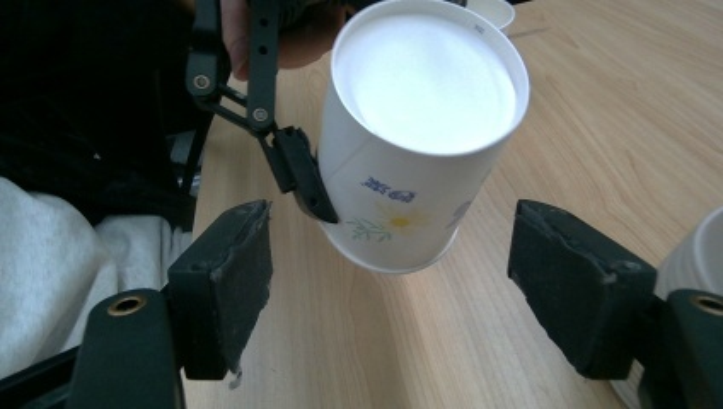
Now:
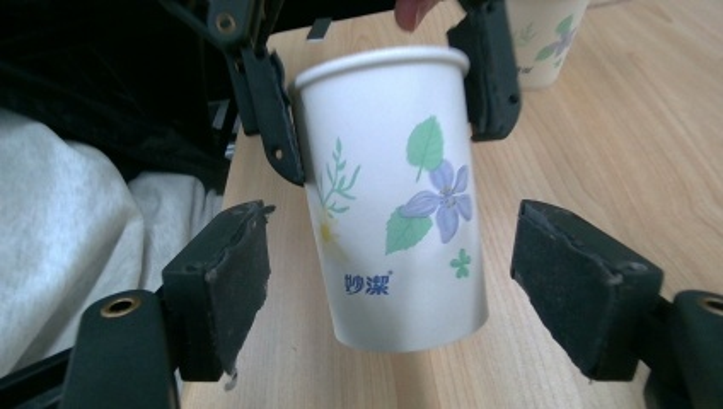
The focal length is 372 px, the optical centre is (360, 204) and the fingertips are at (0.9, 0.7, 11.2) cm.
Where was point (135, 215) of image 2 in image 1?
[107, 260]
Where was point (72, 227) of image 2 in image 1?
[45, 277]
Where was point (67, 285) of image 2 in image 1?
[44, 333]
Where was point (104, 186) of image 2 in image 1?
[74, 234]
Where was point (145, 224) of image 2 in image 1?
[117, 267]
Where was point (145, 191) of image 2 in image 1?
[112, 235]
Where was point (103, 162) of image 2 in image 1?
[69, 211]
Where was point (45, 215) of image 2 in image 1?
[14, 268]
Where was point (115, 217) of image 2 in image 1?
[87, 263]
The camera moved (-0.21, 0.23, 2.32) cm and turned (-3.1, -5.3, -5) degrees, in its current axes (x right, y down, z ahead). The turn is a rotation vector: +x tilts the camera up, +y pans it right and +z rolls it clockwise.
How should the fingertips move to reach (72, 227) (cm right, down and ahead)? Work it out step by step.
In image 1: (45, 277)
Lens distortion: small
With the camera's turn undone = (45, 277) rotated by (3.1, 5.3, 5) degrees = (98, 228)
Parallax in x = 98 - 72 = 26 px
Pixels from centre = 98 - 360 = -262 px
Depth = (focal length × move right - pixels from centre × move ahead) / parallax = (372 × (-0.21) - (-262) × 2.32) / 26 = (-78.12 - (-607.84)) / 26 = 529.72 / 26 = 20.4 cm
Right of the camera ≈ -16.0 cm
Down from the camera ≈ 1.3 cm
Offset = (right, down, depth) - fingertips = (-16.0, 1.3, 20.4) - (0.9, 0.7, 11.2) = (-16.9, 0.6, 9.2) cm
If I closed now, would that point be between the fingertips? no
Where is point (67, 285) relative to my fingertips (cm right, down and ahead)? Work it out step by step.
In image 1: (44, 333)
Lens distortion: small
With the camera's turn undone = (44, 333) rotated by (3.1, 5.3, 5) degrees = (95, 279)
Parallax in x = 95 - 67 = 28 px
Pixels from centre = 95 - 360 = -265 px
Depth = (focal length × move right - pixels from centre × move ahead) / parallax = (372 × (-0.21) - (-265) × 2.32) / 28 = (-78.12 - (-614.8)) / 28 = 536.68 / 28 = 19.2 cm
Right of the camera ≈ -15.3 cm
Down from the camera ≈ 4.3 cm
Offset = (right, down, depth) - fingertips = (-15.3, 4.3, 19.2) - (0.9, 0.7, 11.2) = (-16.2, 3.6, 8.0) cm
If I closed now, would that point be between the fingertips? no
